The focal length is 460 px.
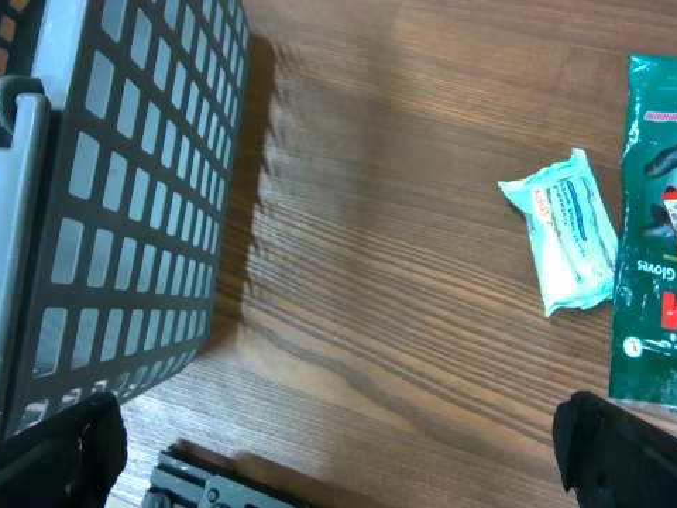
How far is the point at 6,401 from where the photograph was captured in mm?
163

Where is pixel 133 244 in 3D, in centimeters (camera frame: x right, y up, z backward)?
(-10.7, 0.5, -24.0)

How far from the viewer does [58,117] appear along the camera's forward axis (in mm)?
169

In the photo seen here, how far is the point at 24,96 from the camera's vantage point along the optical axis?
6.39 inches

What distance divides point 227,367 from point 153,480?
0.358ft

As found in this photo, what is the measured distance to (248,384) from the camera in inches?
16.03

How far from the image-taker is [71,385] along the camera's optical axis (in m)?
0.202

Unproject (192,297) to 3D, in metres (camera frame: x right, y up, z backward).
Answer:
(-0.110, -0.032, -0.346)

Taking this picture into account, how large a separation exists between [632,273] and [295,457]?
315 millimetres

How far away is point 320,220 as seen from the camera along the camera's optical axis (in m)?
0.421

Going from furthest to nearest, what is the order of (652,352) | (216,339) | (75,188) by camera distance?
1. (216,339)
2. (652,352)
3. (75,188)

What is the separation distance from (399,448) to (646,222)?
0.272 meters

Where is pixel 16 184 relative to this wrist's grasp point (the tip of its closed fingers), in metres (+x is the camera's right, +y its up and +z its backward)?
(-0.114, 0.058, -0.066)

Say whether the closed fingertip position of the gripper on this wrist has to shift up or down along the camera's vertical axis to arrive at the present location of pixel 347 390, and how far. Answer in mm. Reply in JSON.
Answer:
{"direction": "down", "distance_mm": 84}

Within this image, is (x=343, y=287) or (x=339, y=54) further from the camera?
(x=339, y=54)

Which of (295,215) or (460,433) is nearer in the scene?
(460,433)

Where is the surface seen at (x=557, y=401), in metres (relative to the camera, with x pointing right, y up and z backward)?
(0.180, -0.121, -0.371)

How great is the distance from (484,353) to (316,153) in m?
0.235

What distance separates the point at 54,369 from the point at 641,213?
40.7cm

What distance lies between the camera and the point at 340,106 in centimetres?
43.6

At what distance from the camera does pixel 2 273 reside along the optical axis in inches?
6.27

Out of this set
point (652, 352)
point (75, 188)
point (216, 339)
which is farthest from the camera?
point (216, 339)

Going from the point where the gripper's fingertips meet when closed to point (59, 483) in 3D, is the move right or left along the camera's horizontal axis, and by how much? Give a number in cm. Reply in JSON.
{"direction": "left", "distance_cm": 4.8}

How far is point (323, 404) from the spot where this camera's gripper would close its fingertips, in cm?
31.6

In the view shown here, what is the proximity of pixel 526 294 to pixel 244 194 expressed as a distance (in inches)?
10.61

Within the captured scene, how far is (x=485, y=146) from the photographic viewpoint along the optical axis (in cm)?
41.2

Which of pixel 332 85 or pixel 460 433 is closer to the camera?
pixel 460 433
